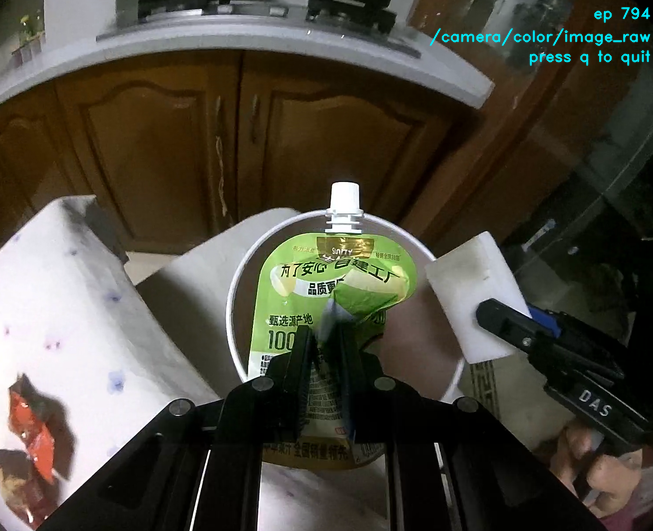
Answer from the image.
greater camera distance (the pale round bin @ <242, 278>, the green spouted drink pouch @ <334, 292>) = pale round bin
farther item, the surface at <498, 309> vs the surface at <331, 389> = surface at <498, 309>
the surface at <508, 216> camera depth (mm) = 567
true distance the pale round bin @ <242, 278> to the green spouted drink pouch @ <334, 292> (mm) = 108
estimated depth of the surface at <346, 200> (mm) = 137
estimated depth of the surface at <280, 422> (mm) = 65
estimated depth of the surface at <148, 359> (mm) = 169
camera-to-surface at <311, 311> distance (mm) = 117
